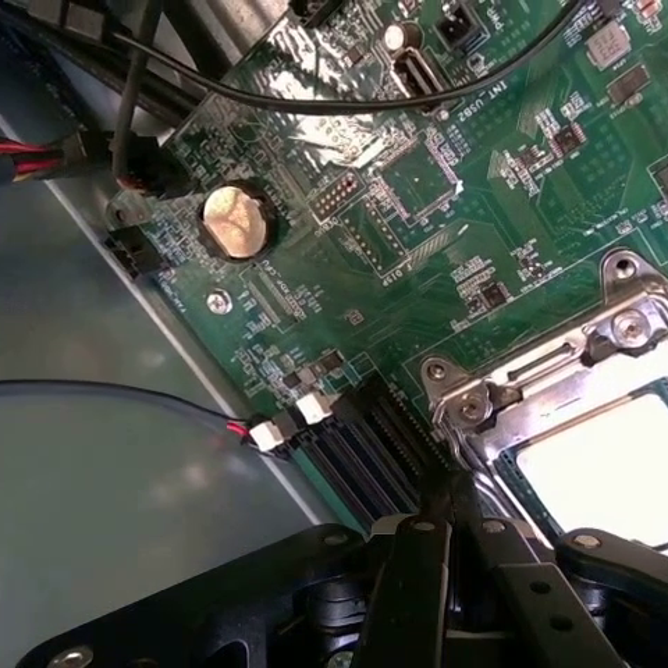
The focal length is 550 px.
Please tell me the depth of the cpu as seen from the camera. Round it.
Approximately 14 cm
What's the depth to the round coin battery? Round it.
Approximately 15 cm
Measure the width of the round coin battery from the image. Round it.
Approximately 2 cm
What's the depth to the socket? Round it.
Approximately 13 cm
